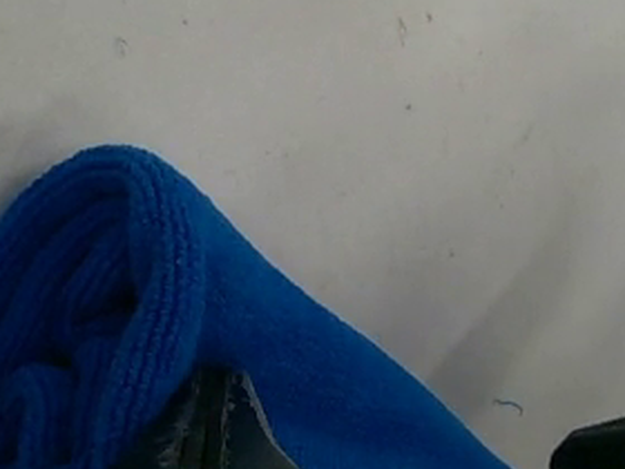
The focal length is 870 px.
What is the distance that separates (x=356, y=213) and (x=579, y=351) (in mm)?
162

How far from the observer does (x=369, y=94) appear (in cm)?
22.4

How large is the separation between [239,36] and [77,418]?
0.09 meters

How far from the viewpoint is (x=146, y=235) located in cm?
13.3

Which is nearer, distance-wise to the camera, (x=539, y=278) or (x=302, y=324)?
(x=302, y=324)

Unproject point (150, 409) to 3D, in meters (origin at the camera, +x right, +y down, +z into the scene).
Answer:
(-0.023, 0.025, 0.124)

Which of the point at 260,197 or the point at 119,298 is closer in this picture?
the point at 119,298

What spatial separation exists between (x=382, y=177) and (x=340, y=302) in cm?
3.6

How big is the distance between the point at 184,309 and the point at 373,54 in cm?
11.6

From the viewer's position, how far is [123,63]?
0.16m

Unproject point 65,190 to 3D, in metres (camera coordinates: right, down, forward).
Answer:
(-0.040, -0.007, 0.140)

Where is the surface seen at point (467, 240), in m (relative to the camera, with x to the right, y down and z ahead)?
(0.047, 0.002, 0.270)

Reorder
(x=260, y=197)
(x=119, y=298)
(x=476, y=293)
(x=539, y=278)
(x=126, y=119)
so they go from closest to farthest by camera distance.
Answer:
(x=119, y=298)
(x=126, y=119)
(x=260, y=197)
(x=476, y=293)
(x=539, y=278)

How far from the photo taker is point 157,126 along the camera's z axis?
0.17m

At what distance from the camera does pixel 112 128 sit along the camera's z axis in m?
0.16

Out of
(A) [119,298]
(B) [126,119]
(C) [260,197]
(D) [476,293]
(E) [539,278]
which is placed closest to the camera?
(A) [119,298]

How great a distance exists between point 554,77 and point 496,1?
50 mm

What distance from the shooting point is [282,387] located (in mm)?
156

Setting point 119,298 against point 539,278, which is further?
point 539,278

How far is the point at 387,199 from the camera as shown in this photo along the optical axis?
233 mm

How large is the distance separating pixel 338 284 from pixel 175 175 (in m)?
0.09

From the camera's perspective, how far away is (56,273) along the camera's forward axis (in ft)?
0.46

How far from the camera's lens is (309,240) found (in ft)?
0.68
